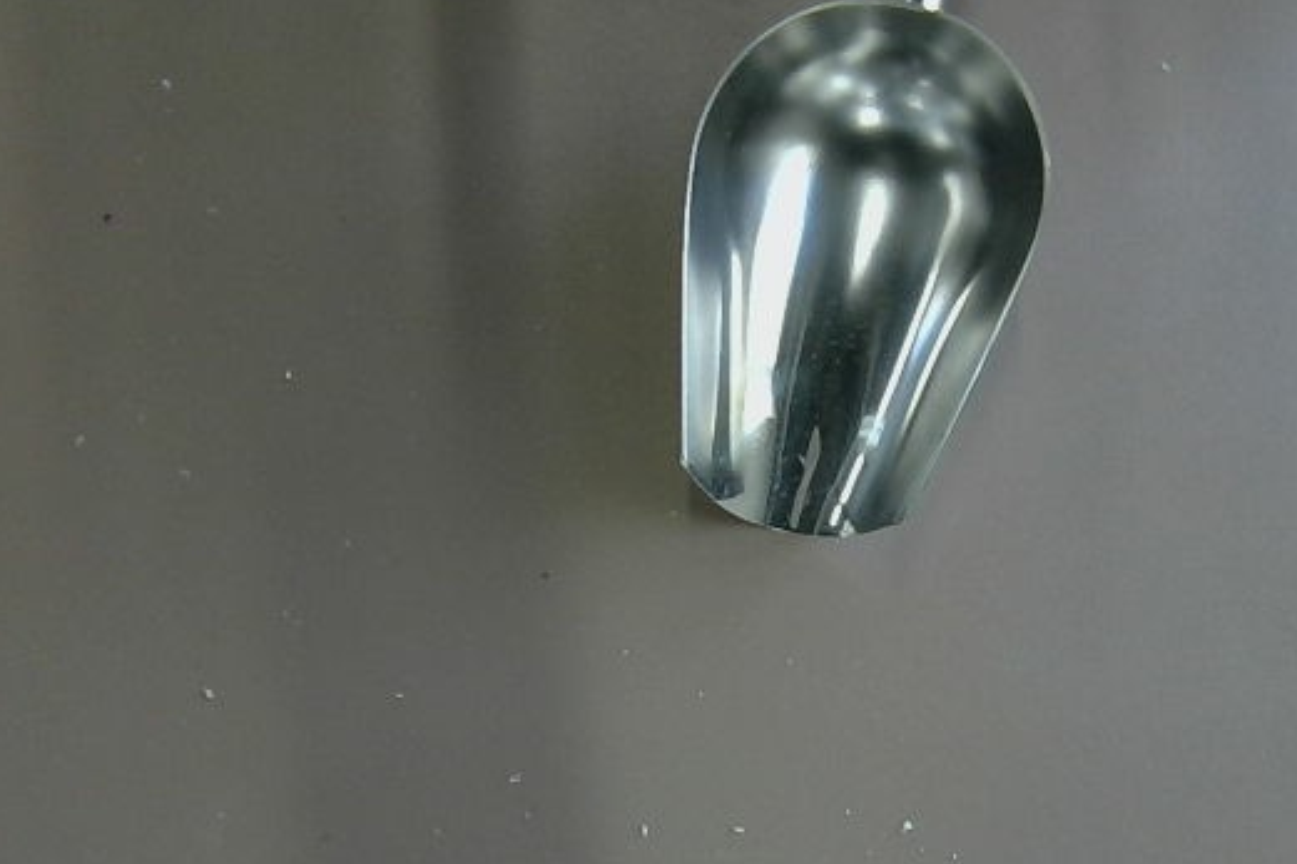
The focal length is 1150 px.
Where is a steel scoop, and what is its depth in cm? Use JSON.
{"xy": [870, 165], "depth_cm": 32.0}
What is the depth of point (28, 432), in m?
0.343
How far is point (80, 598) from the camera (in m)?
0.346
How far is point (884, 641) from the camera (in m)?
0.354
